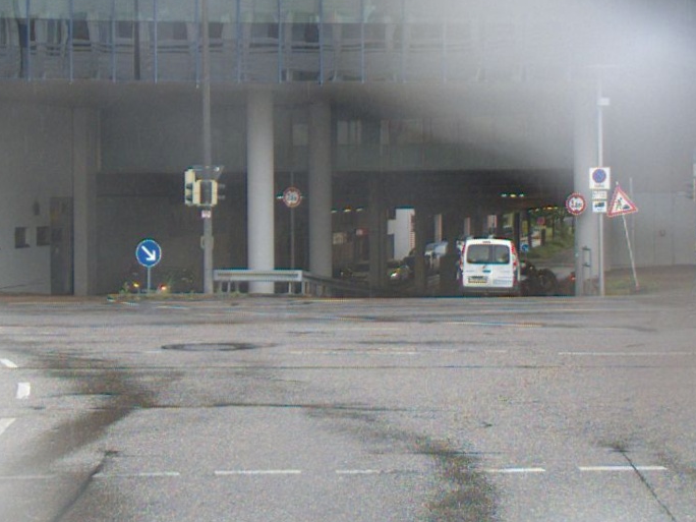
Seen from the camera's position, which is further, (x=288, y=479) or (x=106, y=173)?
(x=106, y=173)

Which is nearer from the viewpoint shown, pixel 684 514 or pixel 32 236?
pixel 684 514

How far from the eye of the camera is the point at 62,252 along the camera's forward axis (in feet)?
192

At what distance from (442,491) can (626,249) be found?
48.2m

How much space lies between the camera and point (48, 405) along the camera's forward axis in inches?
510

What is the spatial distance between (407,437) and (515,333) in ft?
34.6

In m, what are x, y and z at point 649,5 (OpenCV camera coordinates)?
(8.69, -7.05, 47.93)

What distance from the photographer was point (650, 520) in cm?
807

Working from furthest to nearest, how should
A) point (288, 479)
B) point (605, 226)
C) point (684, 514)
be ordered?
point (605, 226) > point (288, 479) > point (684, 514)

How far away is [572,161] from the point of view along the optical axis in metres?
56.5

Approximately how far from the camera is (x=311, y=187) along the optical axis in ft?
189

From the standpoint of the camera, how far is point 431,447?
34.3 feet

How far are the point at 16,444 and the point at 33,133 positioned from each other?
45.8m

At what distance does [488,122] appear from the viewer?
57.1m

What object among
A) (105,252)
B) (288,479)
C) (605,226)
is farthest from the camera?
(105,252)

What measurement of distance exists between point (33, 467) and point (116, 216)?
54.5 meters

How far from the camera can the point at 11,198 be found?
54.0 m

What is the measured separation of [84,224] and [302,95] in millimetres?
10700

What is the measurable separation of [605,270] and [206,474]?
45.2 meters

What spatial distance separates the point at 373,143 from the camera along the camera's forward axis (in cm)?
5796

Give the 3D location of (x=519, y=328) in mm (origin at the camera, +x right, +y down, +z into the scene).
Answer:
(2286, 857, 22363)

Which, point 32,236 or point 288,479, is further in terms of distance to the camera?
point 32,236

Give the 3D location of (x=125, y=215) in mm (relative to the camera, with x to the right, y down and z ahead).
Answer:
(-8813, -1731, 64643)
